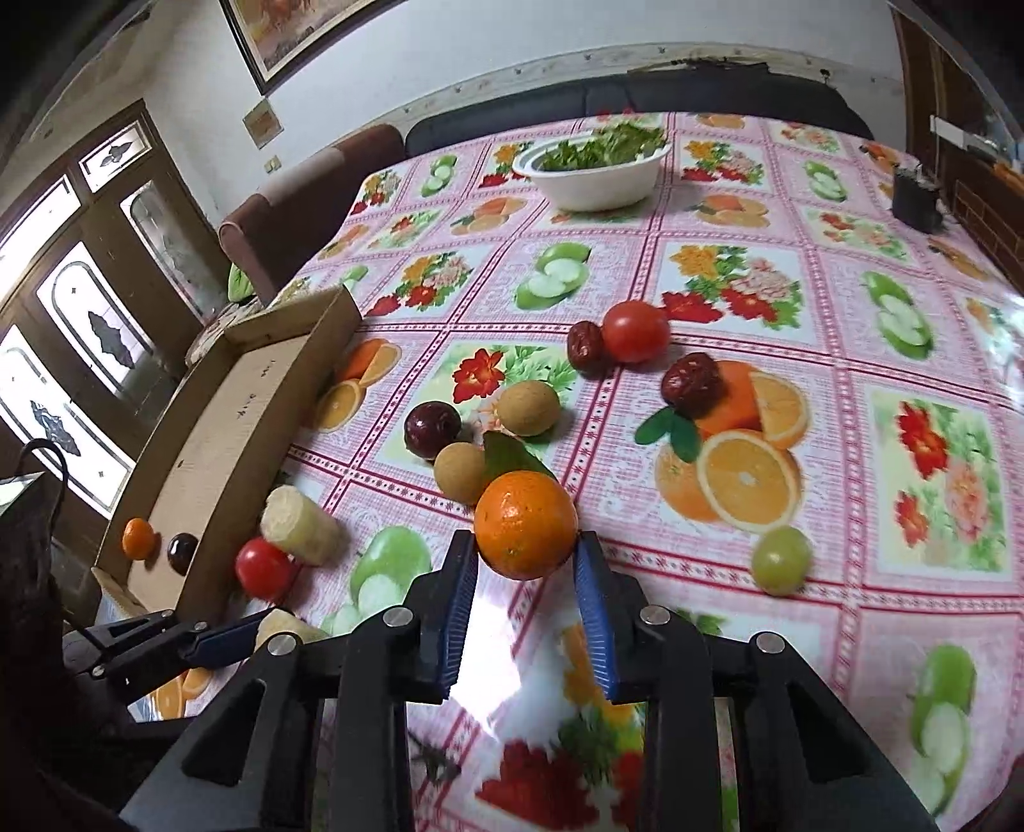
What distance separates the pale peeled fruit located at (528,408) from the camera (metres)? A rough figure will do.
0.17
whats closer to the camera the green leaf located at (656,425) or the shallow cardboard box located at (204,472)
green leaf
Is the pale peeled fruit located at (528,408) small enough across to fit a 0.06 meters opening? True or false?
true
